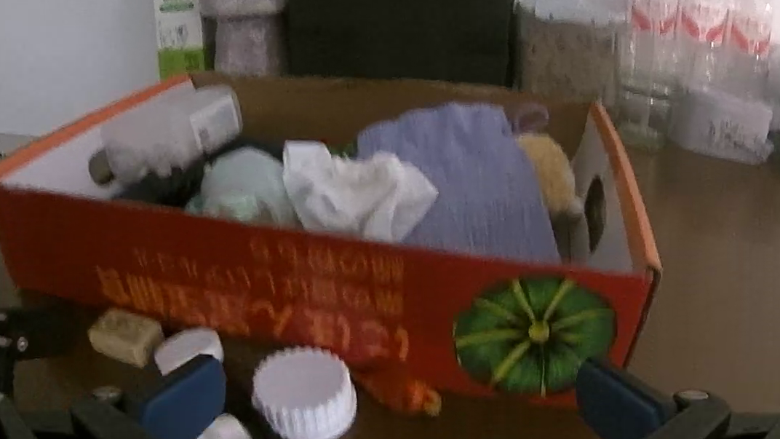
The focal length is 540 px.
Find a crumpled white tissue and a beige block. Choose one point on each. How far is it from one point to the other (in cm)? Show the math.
Crumpled white tissue: pixel (354, 191), depth ≈ 26.1 cm
Beige block: pixel (125, 336), depth ≈ 22.4 cm
Difference across the image ≈ 12.5 cm
Depth difference = 26.1 − 22.4 = 3.7 cm
Straight-line distance = √(difference across the image² + depth difference²) = √(12.5² + 3.7²) = 13.0 cm
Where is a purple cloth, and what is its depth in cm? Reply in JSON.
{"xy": [460, 172], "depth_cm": 28.6}
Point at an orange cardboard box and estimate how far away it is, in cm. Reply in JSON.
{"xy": [227, 282], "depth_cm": 21.2}
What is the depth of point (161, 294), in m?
0.228
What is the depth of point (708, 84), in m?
0.522
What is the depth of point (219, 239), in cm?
20.2
